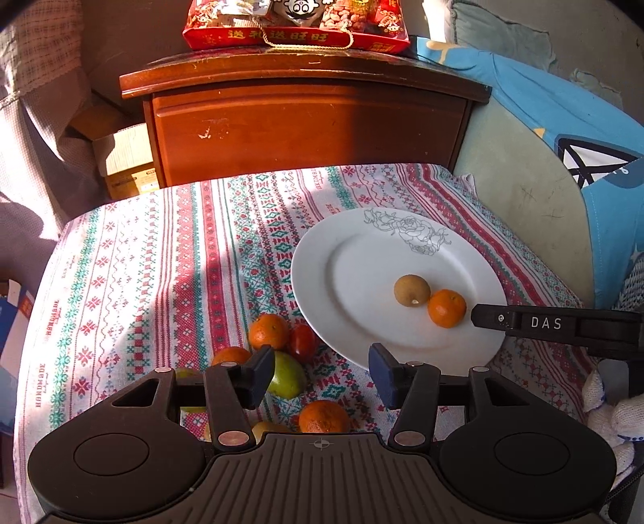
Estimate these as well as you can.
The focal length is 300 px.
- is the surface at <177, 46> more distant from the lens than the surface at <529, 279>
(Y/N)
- Y
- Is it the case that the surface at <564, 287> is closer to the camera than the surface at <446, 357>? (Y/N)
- N
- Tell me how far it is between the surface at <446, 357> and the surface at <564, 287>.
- 210mm
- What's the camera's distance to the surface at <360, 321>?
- 235mm
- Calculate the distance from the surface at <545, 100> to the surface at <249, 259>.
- 404mm
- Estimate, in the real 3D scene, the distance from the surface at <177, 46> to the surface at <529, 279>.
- 828mm
